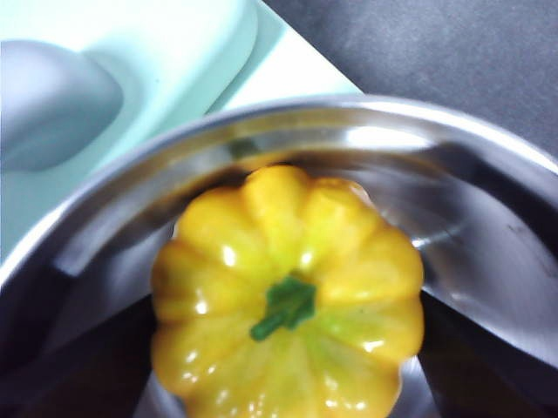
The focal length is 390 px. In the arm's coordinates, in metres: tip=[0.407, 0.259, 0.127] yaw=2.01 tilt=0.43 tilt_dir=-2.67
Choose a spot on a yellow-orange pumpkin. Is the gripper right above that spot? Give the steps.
Yellow-orange pumpkin: at (287, 295)
Where the gripper would land: (289, 301)
Gap right in the image ≈ -0.001 m
Gap up in the image ≈ 0.008 m
Image right, in the arm's axes = (cos(yaw), sin(yaw)) = (cos(2.01), sin(2.01)) = (-0.425, 0.905)
Image up, in the arm's axes = (-sin(yaw), cos(yaw)) = (-0.905, -0.425)
Move = gap right · image right + gap up · image up = -0.001 · (-0.425, 0.905) + 0.008 · (-0.905, -0.425) = (-0.007, -0.004) m
New position = tip + move = (0.407, 0.259) + (-0.007, -0.004) = (0.400, 0.255) m
Length of the move = √((-0.007)² + (-0.004)²) = 0.008 m
Lined up (within 0.02 m)? 0.008 < 0.02, so yes
